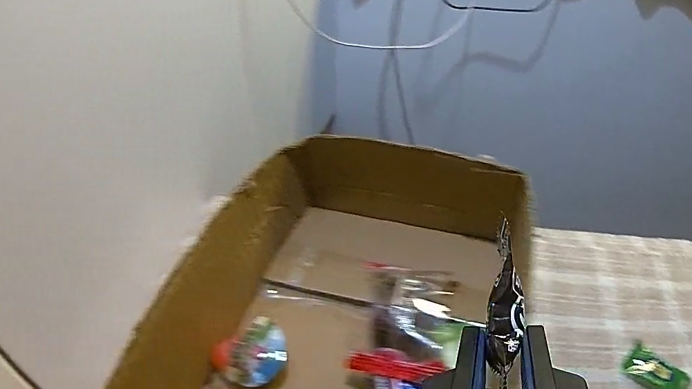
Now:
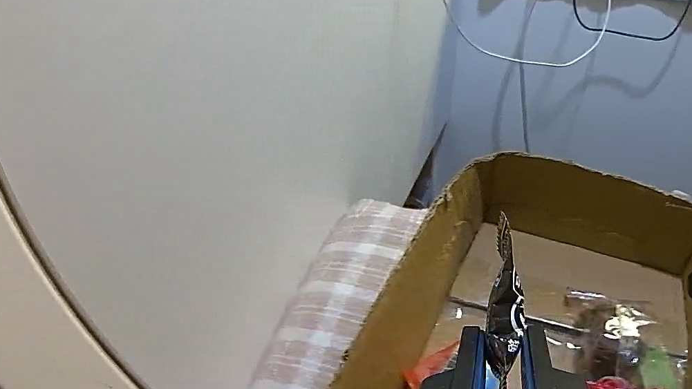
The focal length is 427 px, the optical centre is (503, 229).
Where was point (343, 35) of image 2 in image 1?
[178, 47]
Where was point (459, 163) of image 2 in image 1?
hidden
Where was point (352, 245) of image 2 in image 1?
hidden
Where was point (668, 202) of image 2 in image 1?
[473, 167]
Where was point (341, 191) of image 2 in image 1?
[199, 190]
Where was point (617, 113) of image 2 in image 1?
[499, 89]
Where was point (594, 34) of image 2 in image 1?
[461, 12]
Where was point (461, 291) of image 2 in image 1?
[273, 273]
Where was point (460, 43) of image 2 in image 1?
[338, 36]
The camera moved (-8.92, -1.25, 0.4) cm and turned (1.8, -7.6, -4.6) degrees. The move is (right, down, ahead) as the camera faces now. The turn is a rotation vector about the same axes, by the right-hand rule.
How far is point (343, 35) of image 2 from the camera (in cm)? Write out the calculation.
Match in image 1: (178, 47)
Lens distortion: too large to triangulate
Depth by eye ≈ 25.8 cm
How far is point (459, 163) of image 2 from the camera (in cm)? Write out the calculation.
Match in image 1: hidden, so can't triangulate
Depth by eye ≈ 77.3 cm
